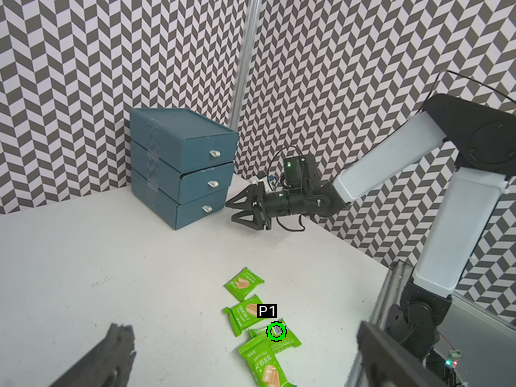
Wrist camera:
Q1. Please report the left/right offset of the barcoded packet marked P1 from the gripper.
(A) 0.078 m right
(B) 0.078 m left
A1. (A)

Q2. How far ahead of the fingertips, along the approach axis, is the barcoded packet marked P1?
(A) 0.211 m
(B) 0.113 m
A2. (A)

